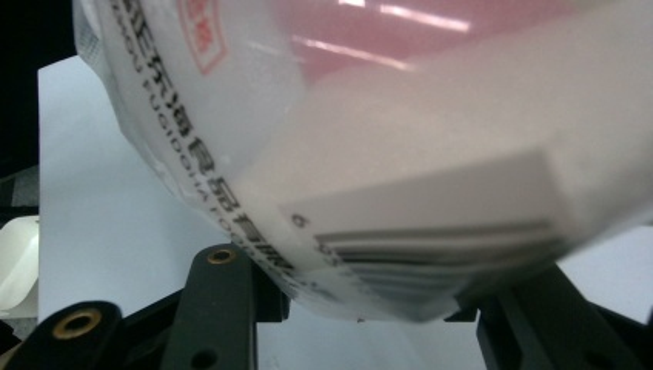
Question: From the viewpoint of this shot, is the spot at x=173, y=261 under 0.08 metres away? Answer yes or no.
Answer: No.

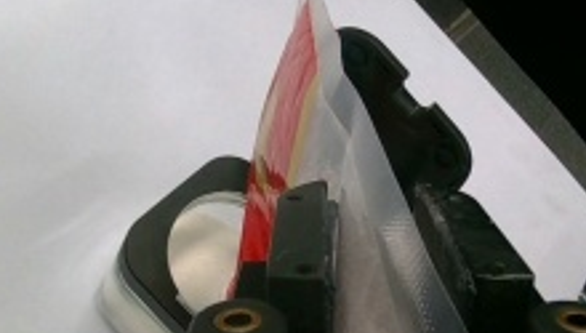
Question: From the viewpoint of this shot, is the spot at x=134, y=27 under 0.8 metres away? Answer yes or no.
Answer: Yes.

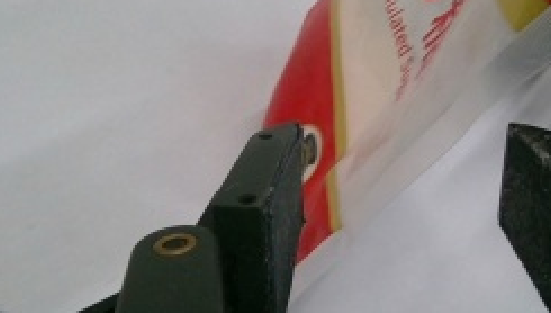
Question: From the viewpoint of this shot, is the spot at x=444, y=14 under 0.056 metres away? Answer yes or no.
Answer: No.

